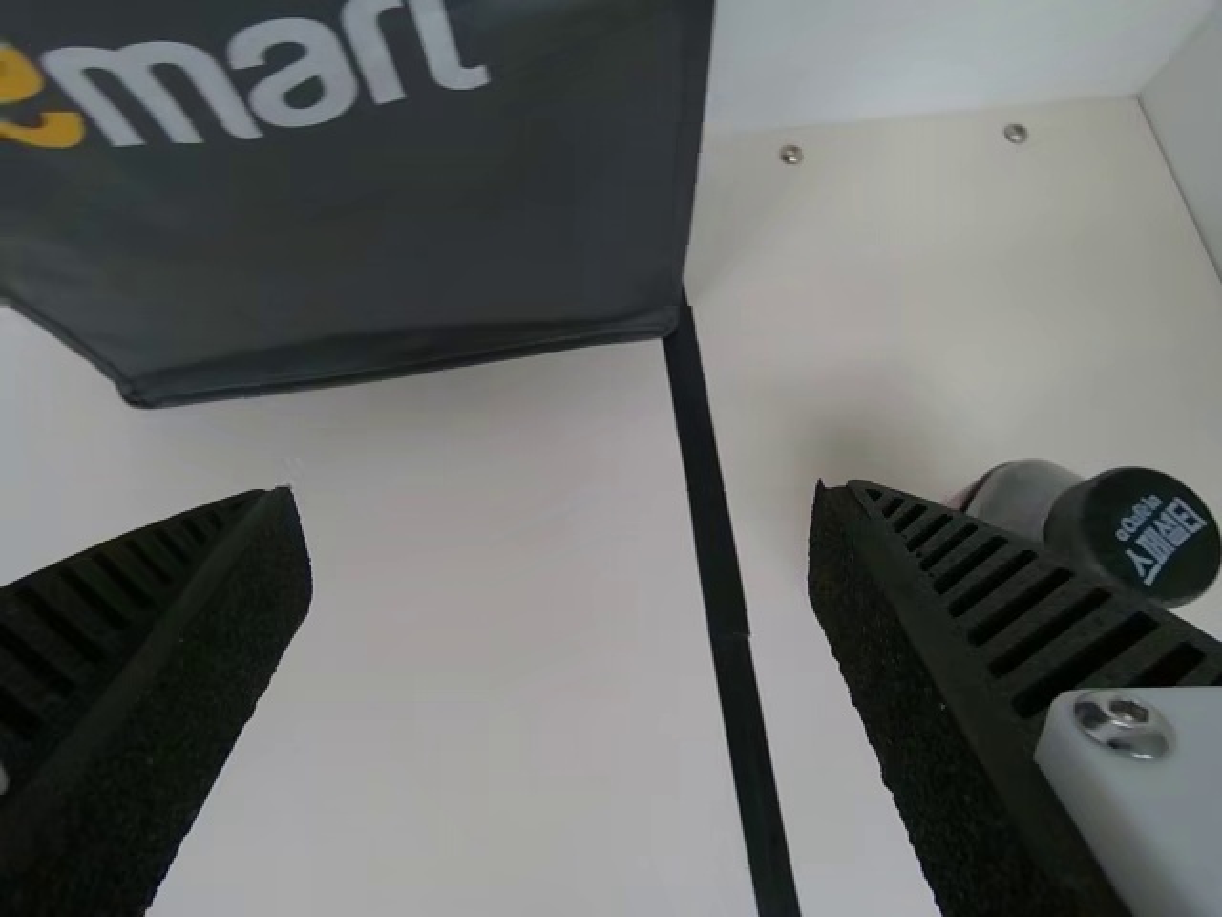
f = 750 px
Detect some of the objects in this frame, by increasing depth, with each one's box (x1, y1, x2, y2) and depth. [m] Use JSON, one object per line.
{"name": "bottle with black cap", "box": [949, 460, 1222, 608], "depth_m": 0.202}
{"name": "black emart bag", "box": [0, 0, 712, 405], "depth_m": 0.251}

